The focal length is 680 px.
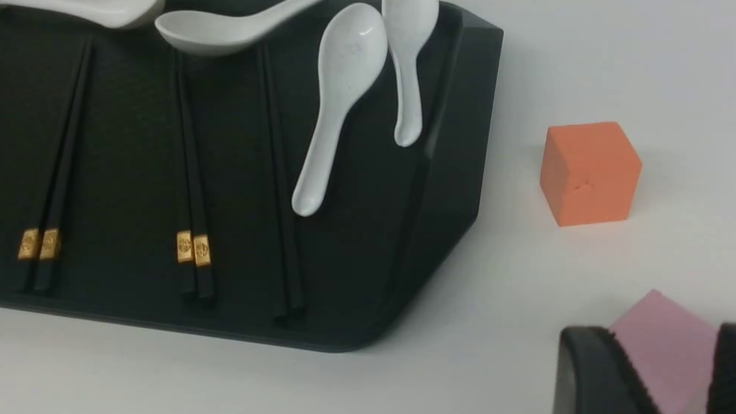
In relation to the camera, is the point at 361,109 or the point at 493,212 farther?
the point at 361,109

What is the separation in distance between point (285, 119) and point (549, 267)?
181 mm

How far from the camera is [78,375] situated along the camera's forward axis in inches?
11.62

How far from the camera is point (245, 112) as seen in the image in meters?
0.41

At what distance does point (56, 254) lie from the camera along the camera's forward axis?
0.33 m

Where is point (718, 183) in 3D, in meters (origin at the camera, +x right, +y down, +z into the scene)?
(0.178, -0.012, 0.340)

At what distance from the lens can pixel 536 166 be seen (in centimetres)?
36.6

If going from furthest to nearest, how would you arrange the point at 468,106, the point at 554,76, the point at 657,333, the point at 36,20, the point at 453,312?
the point at 36,20 → the point at 554,76 → the point at 468,106 → the point at 453,312 → the point at 657,333

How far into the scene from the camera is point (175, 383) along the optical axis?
286 millimetres

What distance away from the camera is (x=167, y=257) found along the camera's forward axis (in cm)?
32.6

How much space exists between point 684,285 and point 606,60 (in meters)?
0.20

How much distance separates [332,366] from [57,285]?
138mm

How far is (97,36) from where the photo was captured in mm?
501

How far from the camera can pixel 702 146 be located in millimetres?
363

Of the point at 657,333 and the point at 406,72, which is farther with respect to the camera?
the point at 406,72

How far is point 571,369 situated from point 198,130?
0.34 meters

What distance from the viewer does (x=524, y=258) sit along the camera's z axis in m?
0.32

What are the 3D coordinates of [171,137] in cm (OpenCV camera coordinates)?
(-11.3, -4.0, 39.6)

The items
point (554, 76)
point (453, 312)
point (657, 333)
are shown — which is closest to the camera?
point (657, 333)

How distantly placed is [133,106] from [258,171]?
0.11 metres

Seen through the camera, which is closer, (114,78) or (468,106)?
(468,106)

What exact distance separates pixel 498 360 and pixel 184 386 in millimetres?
130

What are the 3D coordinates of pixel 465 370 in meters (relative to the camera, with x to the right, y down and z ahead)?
(0.040, 0.067, 0.274)
